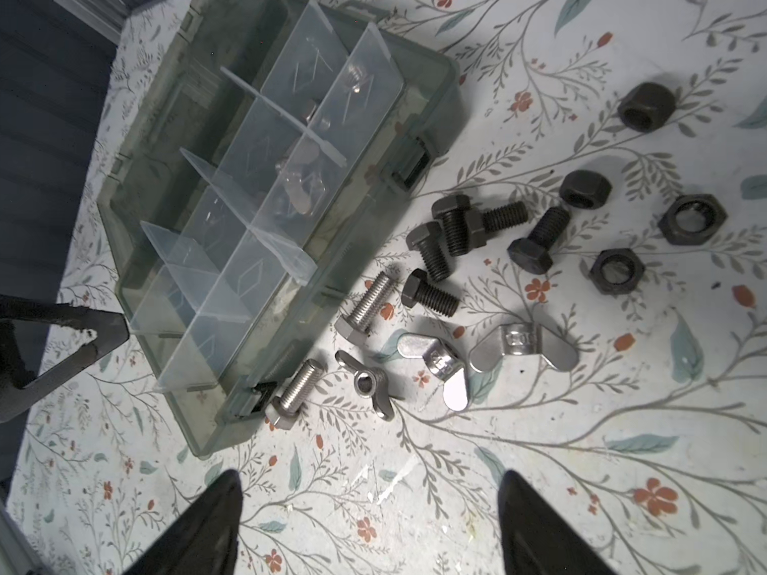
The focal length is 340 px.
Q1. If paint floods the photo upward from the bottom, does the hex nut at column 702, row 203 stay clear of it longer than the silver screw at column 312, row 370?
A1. yes

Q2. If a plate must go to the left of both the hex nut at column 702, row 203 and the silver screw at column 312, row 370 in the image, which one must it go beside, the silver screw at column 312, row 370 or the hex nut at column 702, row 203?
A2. the silver screw

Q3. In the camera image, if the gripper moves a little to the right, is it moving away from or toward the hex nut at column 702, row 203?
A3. toward

